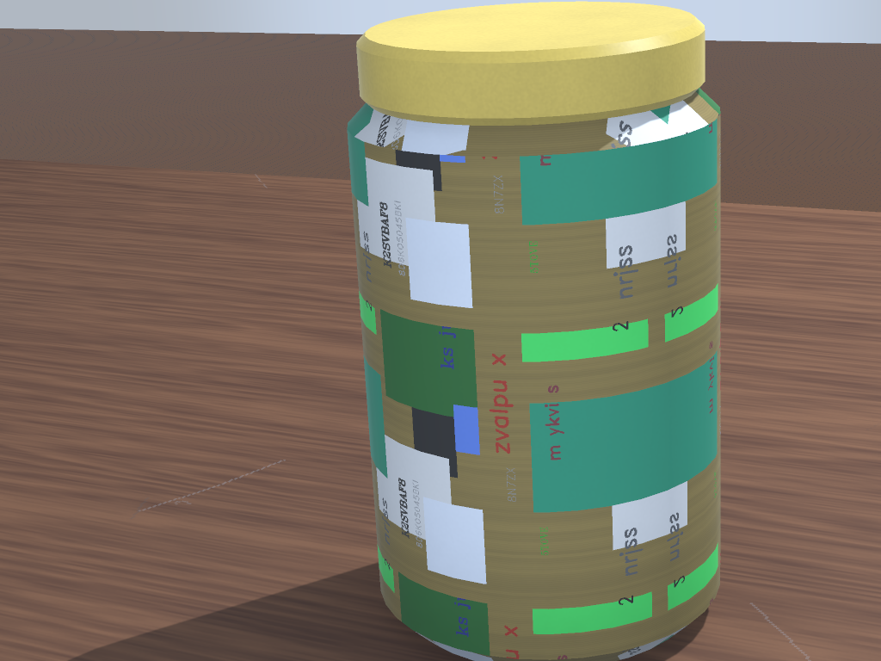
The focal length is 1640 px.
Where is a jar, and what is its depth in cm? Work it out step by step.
Location: (541, 324)
Endpoints: (361, 331), (719, 331)
Size in the image = 719 - 361 = 358 px
Physical size: about 7.9 cm
Depth = focal length * physical size / size in the image = 1640 * 7.9 / 358 = 36.2 cm
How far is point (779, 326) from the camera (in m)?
0.583
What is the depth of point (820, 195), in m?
3.276
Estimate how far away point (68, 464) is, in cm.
49.8
